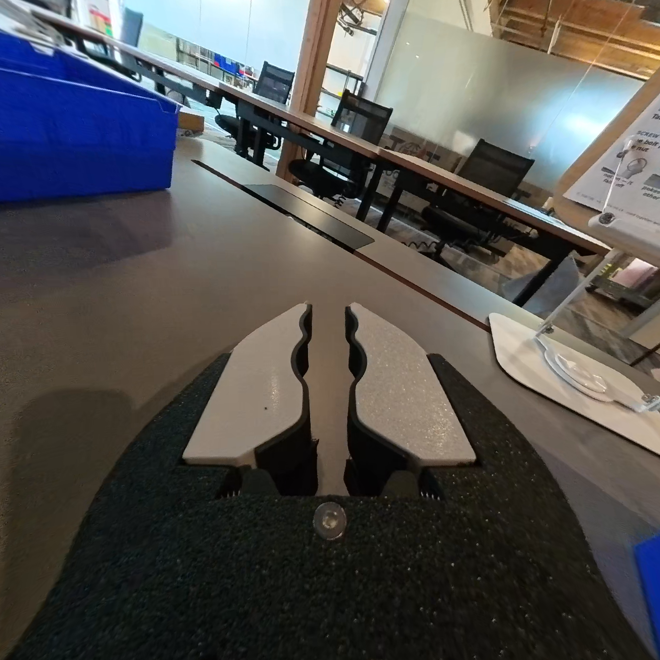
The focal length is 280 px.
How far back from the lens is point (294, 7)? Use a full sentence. The distance between the camera and point (294, 7) comes out to 335.3 centimetres.
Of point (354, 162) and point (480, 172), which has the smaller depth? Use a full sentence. Between point (480, 172) and point (354, 162), the nearer to the camera turns out to be point (354, 162).
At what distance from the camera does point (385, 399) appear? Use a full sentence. The camera sees point (385, 399) at a depth of 7.7 centimetres.
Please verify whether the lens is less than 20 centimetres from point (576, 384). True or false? False
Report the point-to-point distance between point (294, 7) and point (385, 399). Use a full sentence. The Euclidean distance from point (294, 7) to point (385, 399) measures 513.6 centimetres.
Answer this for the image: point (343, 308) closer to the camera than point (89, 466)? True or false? False
